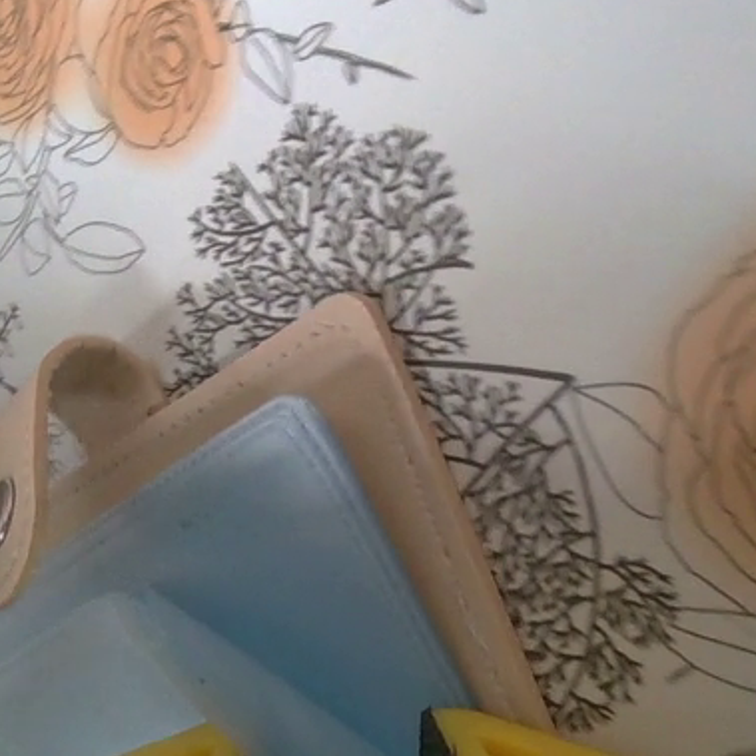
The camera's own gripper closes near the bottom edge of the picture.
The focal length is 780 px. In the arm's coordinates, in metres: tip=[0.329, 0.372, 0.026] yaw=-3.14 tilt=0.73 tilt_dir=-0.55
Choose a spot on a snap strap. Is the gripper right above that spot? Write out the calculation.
Snap strap: pixel (22, 473)
Where the gripper would land: (384, 725)
Gap right in the image: about -0.044 m
Gap up in the image: about 0.032 m
Image right, in the arm's axes = (cos(yaw), sin(yaw)) = (cos(-3.14), sin(-3.14)) = (-1.000, -0.002)
Image up, in the arm's axes = (-sin(yaw), cos(yaw)) = (0.002, -1.000)
Move = gap right * image right + gap up * image up = -0.044 * (-1.000, -0.002) + 0.032 * (0.002, -1.000) = (0.044, -0.032) m
New position = tip + move = (0.329, 0.372) + (0.044, -0.032) = (0.373, 0.340) m
Length of the move = sqrt(0.044^2 + (-0.032)^2) = 0.054 m
Lined up (within 0.02 m)? 0.054 >= 0.02, so no
